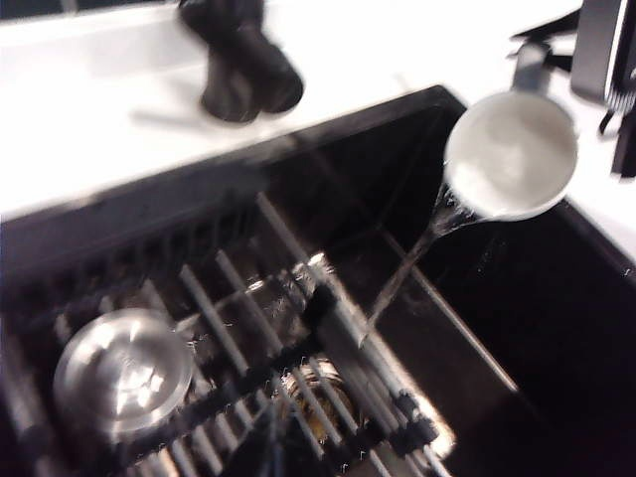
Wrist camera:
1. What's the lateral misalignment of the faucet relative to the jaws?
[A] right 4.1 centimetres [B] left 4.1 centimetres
[B] left 4.1 centimetres
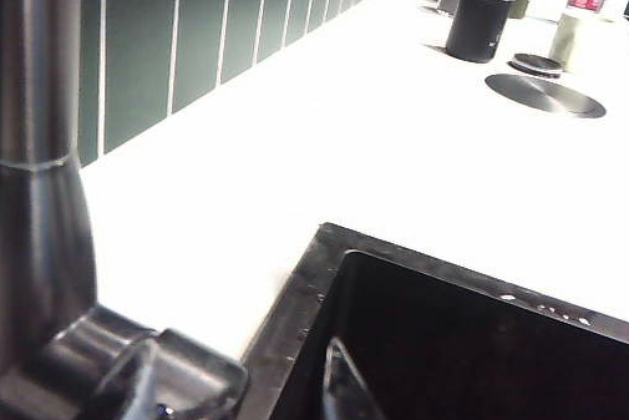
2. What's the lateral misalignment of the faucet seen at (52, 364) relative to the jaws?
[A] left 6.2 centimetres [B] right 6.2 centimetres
[A] left 6.2 centimetres
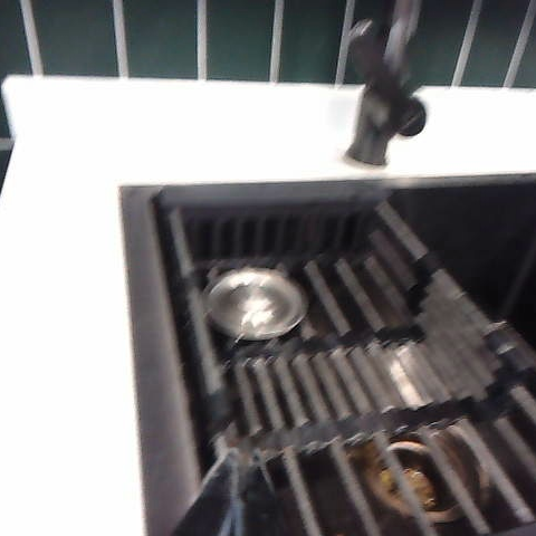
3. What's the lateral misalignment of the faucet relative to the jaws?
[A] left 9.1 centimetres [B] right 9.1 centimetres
[B] right 9.1 centimetres
